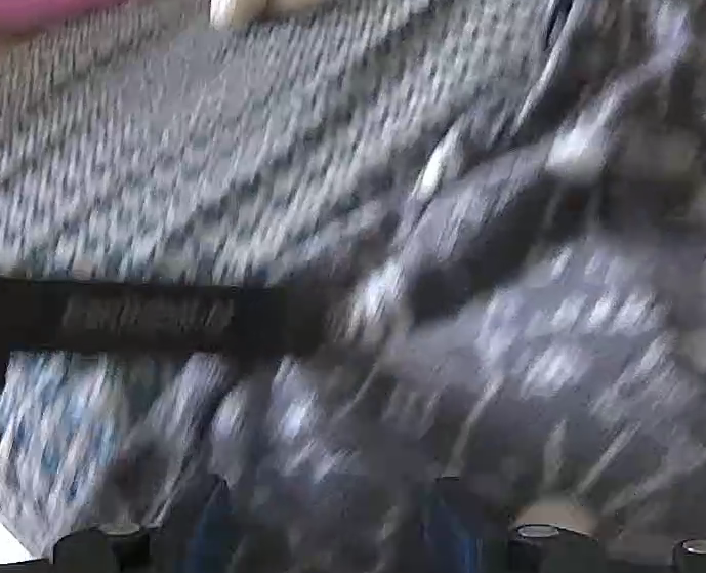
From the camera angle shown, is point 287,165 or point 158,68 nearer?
point 287,165

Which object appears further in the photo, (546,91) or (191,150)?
(191,150)

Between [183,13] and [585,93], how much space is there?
1.433 ft

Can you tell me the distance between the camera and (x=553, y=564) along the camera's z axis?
8.1 cm

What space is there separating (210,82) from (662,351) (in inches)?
14.89

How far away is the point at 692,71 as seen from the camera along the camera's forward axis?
9.86 inches

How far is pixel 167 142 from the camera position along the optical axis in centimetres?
43.9

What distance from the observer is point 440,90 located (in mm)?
392

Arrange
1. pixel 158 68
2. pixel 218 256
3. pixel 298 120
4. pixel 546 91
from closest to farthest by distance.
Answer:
pixel 546 91, pixel 218 256, pixel 298 120, pixel 158 68

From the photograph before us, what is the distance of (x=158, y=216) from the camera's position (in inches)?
14.64

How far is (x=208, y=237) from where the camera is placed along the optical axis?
13.58 inches

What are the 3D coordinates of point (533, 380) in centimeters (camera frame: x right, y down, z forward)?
(4.8, 2.5, 20.2)

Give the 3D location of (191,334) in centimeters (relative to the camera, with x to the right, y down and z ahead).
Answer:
(-3.6, 1.1, 17.0)

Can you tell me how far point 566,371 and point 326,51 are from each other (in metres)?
0.328

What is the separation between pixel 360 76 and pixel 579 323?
0.834 ft

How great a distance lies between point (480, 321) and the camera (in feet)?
0.764

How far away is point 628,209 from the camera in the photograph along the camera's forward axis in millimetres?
233
